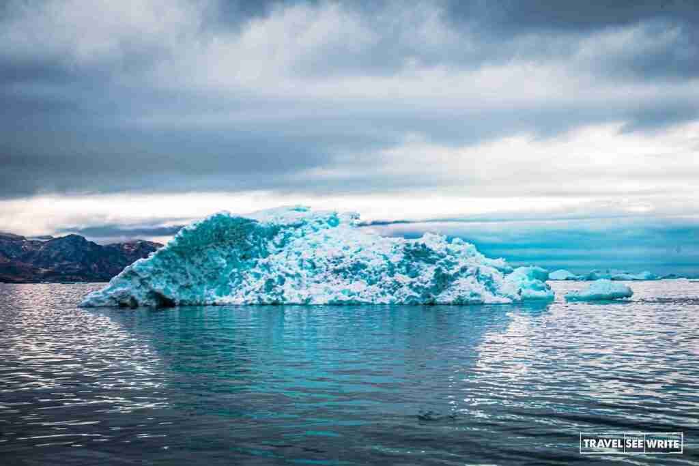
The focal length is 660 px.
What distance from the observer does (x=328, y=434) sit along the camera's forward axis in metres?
9.23

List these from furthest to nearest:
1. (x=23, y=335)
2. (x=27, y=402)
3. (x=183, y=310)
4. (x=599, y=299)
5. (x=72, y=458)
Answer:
(x=599, y=299)
(x=183, y=310)
(x=23, y=335)
(x=27, y=402)
(x=72, y=458)

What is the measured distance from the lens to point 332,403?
447 inches

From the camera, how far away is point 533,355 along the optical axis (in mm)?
17547

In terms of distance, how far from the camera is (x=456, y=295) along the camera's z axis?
137 ft

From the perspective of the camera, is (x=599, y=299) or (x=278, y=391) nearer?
(x=278, y=391)

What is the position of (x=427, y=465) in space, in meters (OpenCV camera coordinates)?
(0.92, 2.74, 7.78)

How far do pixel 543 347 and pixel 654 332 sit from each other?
6.90 meters

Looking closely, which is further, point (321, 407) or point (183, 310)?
point (183, 310)

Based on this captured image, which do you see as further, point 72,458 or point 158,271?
point 158,271

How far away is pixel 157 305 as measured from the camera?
138 feet

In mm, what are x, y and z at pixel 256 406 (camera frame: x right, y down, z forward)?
(-1576, 2933, 11188)

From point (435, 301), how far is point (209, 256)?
14574 millimetres

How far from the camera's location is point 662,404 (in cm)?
1106

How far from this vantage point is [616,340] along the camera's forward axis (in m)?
21.2

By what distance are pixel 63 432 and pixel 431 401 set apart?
231 inches

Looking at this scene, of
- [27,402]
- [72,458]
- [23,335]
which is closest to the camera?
[72,458]

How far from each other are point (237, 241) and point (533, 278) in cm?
2436

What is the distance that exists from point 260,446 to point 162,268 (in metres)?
33.6

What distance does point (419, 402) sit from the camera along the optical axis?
1139cm

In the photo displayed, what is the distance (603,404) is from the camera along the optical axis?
11.1m

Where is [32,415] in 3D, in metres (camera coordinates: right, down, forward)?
(-5.04, 2.90, 10.51)

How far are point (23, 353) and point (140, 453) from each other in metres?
12.3
